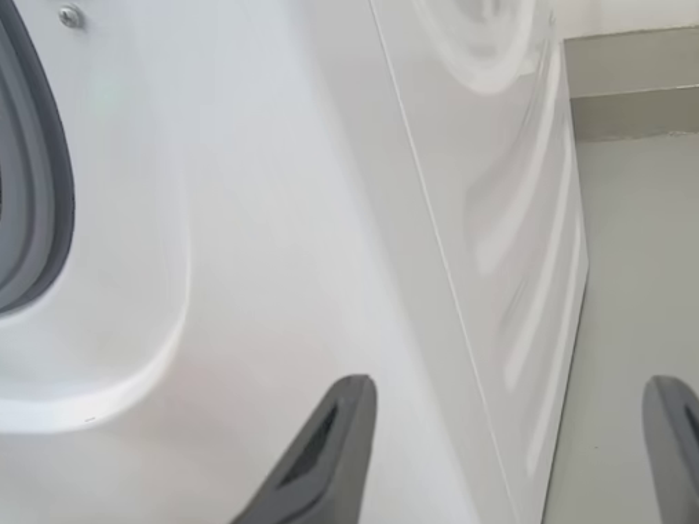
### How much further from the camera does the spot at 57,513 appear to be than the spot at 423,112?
about 244mm

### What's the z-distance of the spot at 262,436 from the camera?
about 380mm

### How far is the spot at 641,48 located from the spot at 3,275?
about 951mm

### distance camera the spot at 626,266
about 744mm

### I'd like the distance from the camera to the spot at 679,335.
about 637mm

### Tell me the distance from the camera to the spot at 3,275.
about 398mm

